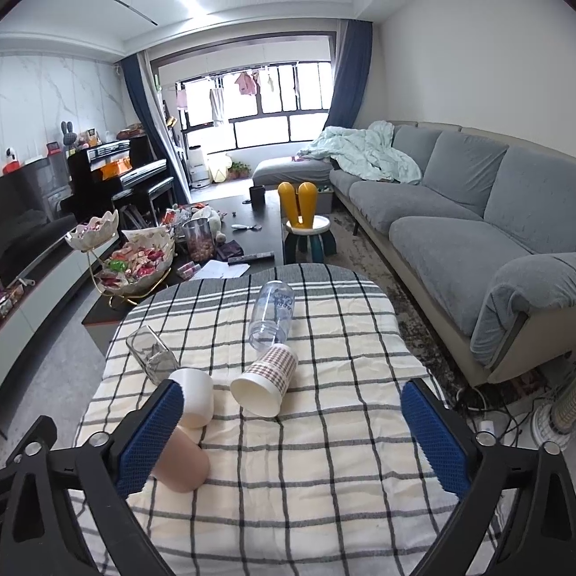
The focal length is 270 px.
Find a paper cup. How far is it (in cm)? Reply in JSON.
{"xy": [259, 388], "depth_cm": 32.9}
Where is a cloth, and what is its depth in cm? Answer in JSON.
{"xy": [365, 154], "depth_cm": 200.6}
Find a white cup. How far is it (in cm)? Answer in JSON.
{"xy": [198, 387], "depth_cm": 34.0}
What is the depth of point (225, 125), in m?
3.69
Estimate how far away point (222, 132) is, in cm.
394.3
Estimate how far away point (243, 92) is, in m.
2.97
